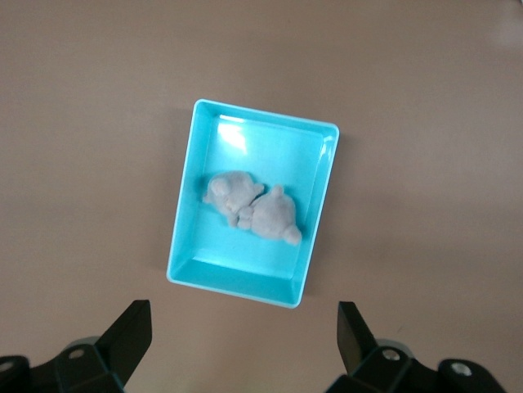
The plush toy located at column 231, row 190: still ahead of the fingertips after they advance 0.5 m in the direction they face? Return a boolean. False
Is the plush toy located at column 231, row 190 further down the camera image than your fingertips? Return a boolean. False.
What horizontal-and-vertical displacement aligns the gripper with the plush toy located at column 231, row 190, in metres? 0.048 m left and 0.044 m up in the gripper's own frame.
